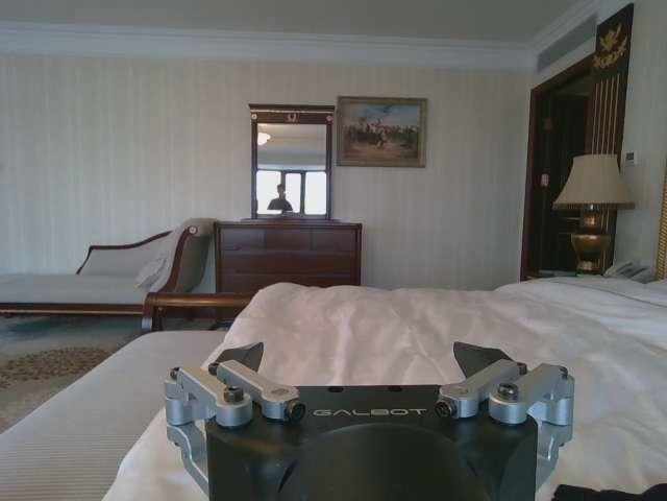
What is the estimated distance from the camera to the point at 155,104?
3.519m

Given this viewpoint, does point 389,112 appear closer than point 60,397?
No

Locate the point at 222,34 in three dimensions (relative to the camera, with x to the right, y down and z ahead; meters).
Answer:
(-0.955, -1.863, 3.442)

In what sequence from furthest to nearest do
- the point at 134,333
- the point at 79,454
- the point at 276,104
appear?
1. the point at 276,104
2. the point at 134,333
3. the point at 79,454

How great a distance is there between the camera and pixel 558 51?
3.291m

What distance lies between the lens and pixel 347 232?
324.6 centimetres

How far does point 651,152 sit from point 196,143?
3291 millimetres

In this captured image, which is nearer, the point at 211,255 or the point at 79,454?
the point at 79,454

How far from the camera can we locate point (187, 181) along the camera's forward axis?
360.0 centimetres

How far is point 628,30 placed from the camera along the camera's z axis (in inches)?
99.48

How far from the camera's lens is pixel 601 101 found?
274.4 centimetres

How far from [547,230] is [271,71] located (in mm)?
2794

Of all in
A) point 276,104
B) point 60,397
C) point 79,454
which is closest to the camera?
point 79,454

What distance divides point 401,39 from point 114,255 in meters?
3.079

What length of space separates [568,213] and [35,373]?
407.6 cm

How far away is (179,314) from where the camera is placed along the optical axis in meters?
3.503

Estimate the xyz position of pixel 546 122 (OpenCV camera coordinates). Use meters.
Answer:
(1.845, -1.172, 3.585)

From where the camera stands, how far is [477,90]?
3.679 meters

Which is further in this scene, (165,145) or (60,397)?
(165,145)

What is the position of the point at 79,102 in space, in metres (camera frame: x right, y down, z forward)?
(-2.182, -1.308, 3.476)

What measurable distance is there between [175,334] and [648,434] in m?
1.500

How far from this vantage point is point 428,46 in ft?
11.821

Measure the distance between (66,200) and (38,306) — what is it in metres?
1.082
